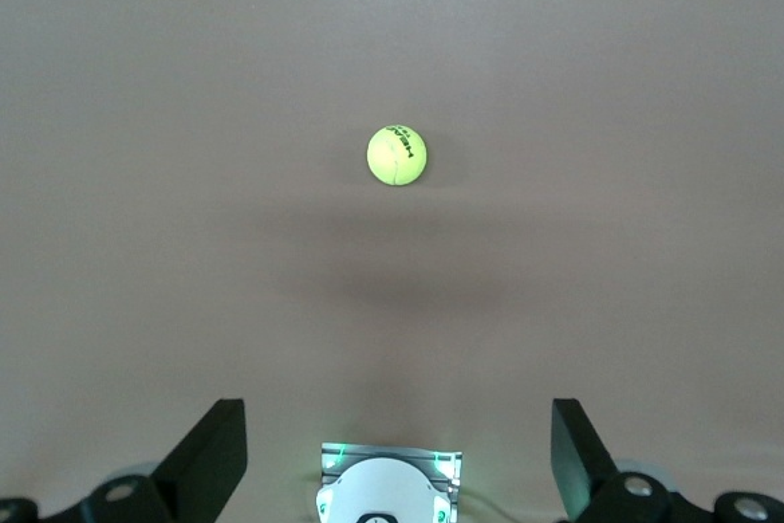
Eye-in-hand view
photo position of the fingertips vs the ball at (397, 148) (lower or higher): Lower.
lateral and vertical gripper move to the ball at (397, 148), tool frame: Left by 3 centimetres, up by 9 centimetres.
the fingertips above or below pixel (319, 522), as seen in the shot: Above.
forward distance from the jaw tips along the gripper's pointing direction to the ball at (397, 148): 40 centimetres.
